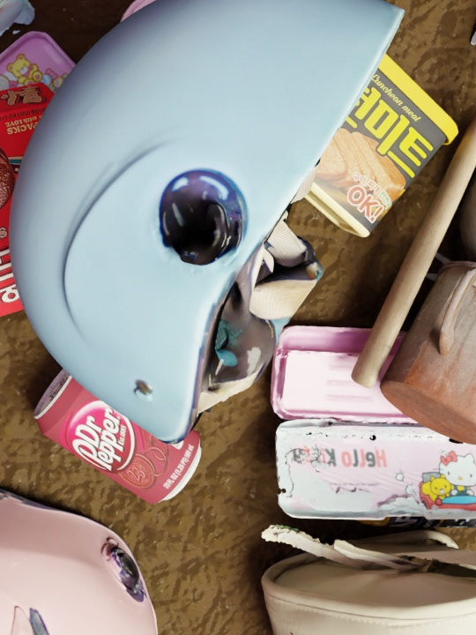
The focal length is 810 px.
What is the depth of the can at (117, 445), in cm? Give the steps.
Opposite edges: (39, 400), (192, 476)
Real size ≈ 12.4 cm
Size in the image = sqrt((192 - 39)^2 + (476 - 400)^2) = 171 px
Depth = focal length * real size / size in the image = 810 * 12.4 / 171 = 58.7 cm
